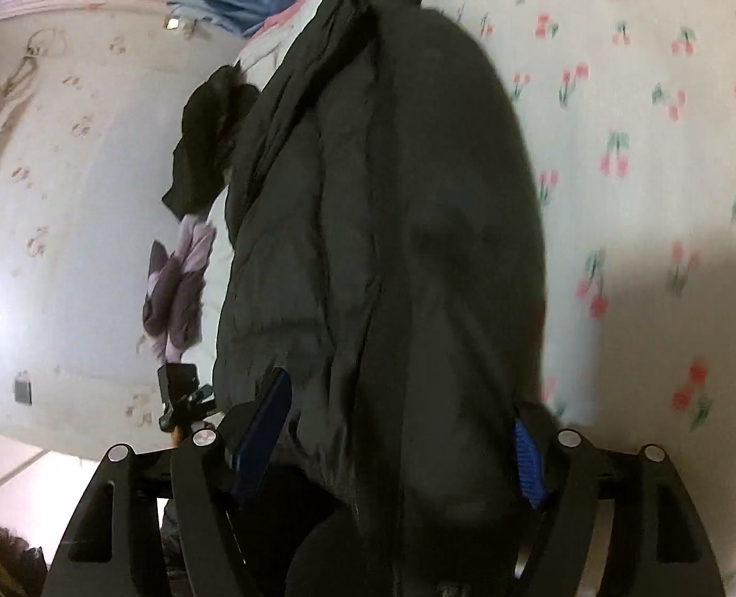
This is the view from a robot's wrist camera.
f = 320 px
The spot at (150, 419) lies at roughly 95 cm from the camera.
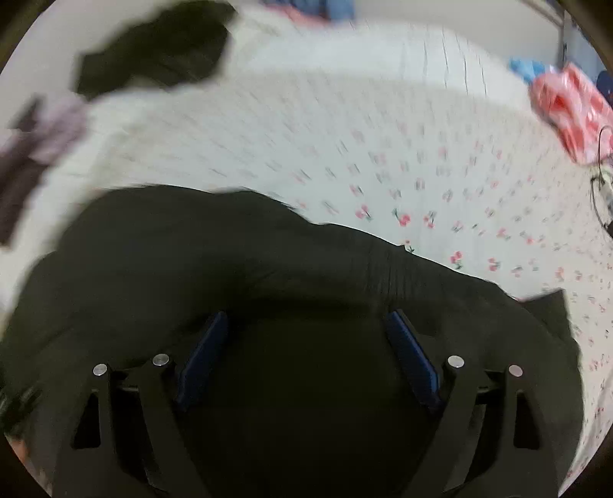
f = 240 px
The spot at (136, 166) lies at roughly 26 cm from the camera.
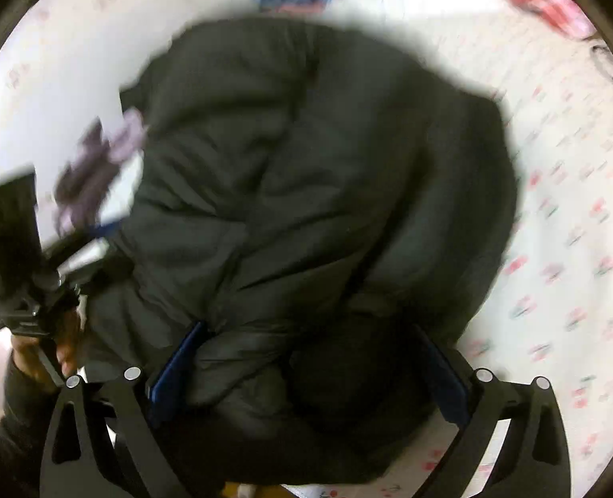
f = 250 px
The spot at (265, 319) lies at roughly 9 cm from the camera.
